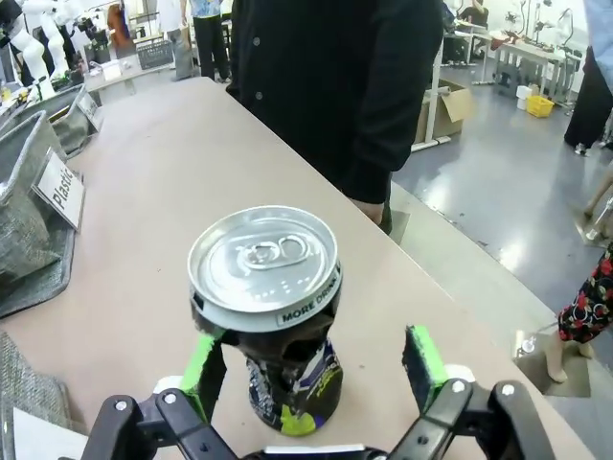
The dented can @ (x=274, y=306) appears at a camera distance of 10.7 centimetres.
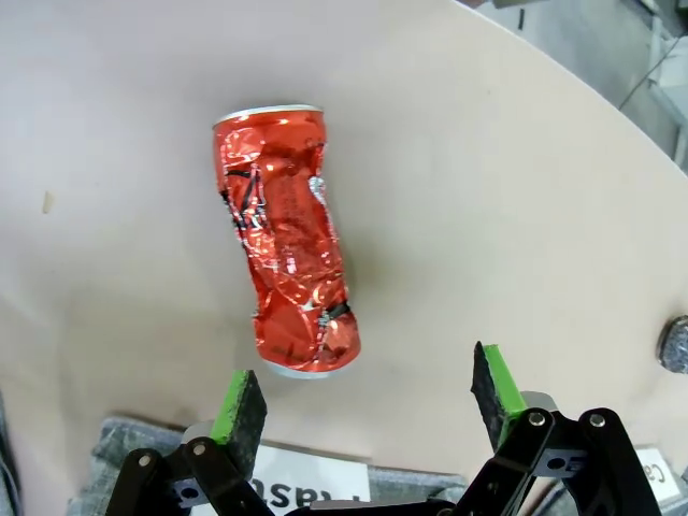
The crushed shiny red can @ (x=284, y=242) appears at a camera distance of 16.3 centimetres.
